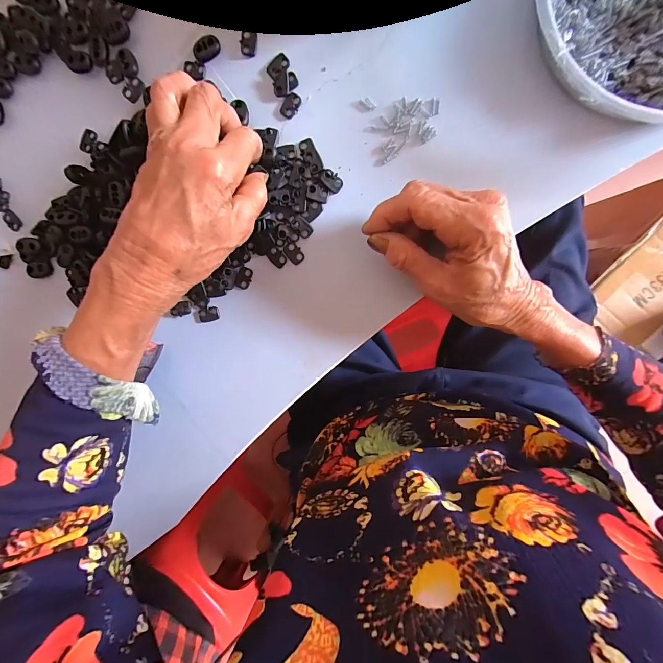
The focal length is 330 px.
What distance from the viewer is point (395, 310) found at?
0.896ft

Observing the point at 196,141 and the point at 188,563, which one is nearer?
the point at 196,141

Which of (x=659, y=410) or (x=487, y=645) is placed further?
(x=659, y=410)

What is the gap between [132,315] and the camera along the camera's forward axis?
19.7 cm

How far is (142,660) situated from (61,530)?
9.0 centimetres

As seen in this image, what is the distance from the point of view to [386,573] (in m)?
0.199

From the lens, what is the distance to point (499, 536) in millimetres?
189

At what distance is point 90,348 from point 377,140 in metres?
0.247

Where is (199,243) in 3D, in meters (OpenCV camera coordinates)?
(-0.079, -0.052, 0.199)

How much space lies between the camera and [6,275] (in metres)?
0.304

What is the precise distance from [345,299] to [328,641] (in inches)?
8.58

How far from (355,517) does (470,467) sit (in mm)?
105

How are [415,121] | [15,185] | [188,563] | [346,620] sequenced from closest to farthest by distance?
1. [346,620]
2. [415,121]
3. [15,185]
4. [188,563]

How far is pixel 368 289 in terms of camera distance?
0.277 metres

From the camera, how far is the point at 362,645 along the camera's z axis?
0.168 meters

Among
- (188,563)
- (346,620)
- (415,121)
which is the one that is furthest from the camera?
(188,563)

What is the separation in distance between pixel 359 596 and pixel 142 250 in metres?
0.236

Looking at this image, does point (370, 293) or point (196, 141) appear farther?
point (370, 293)

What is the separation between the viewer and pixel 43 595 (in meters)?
0.184

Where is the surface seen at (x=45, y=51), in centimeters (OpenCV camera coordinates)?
(-23.4, -22.9, 27.2)

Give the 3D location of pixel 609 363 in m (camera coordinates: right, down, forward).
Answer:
(0.188, 0.022, 0.225)

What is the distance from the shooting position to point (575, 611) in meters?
0.152

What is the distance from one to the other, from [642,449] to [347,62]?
0.369 meters
